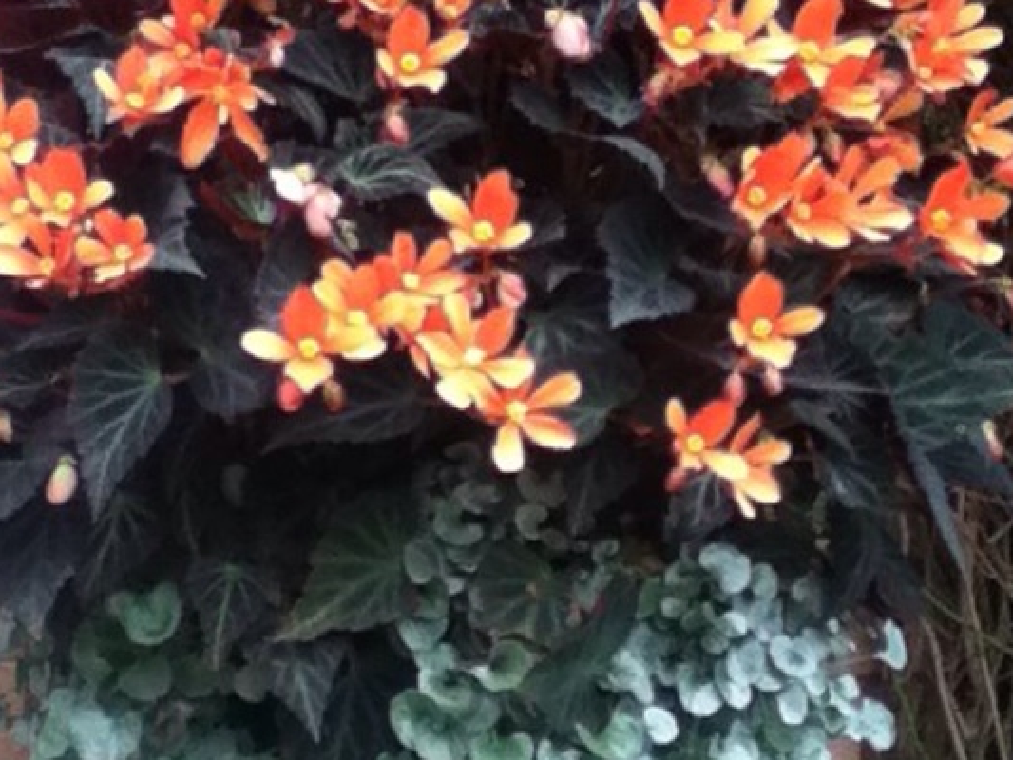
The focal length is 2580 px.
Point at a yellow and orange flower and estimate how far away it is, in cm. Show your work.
Pixel: (219, 105)
Edge pixels: (194, 170), (221, 50)
Span in the image = √((221 - 194)² + (170 - 50)²) = 123 px
Physical span ≈ 5.1 cm
Distance = focal length × physical span / span in the image = 2580 × 5.1 / 123 = 107.0 cm
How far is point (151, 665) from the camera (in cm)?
114.5
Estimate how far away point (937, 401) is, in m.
1.130
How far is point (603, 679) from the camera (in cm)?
112.5
